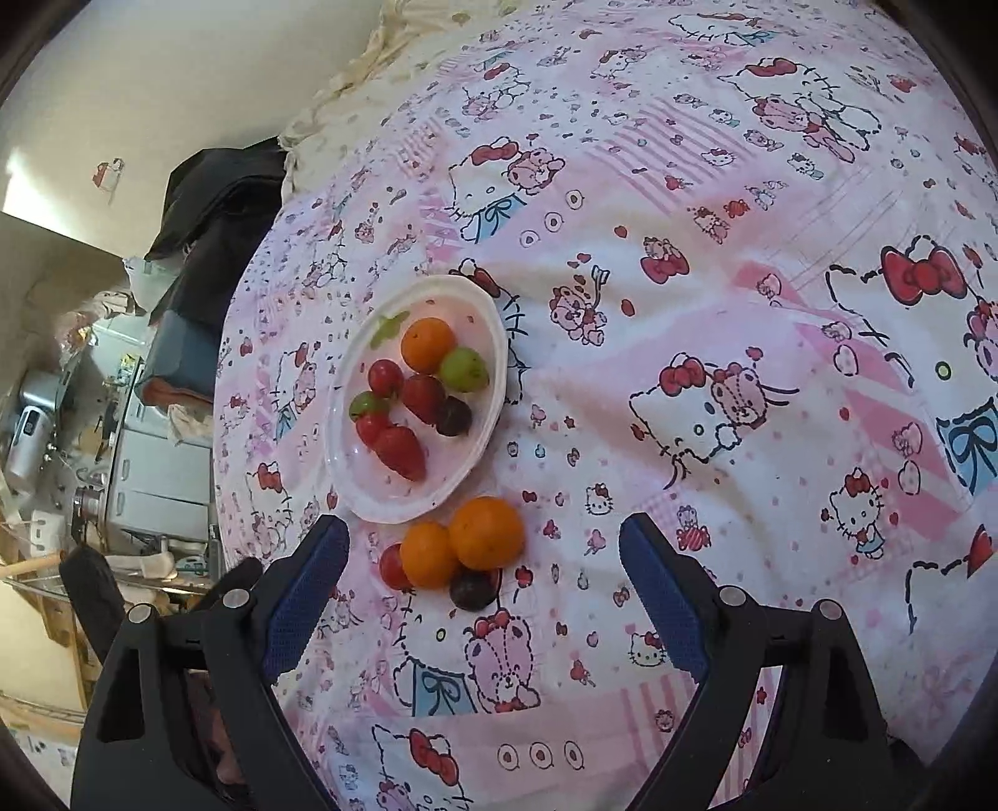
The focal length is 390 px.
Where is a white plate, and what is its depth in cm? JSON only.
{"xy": [372, 491], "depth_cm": 29.3}
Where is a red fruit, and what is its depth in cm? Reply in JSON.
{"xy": [400, 451], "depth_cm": 26.8}
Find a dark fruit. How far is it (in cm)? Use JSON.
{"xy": [455, 415], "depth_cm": 25.7}
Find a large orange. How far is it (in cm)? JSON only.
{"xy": [486, 528], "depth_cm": 19.9}
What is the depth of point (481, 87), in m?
0.36
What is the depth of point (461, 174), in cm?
32.7
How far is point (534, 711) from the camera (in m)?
0.15
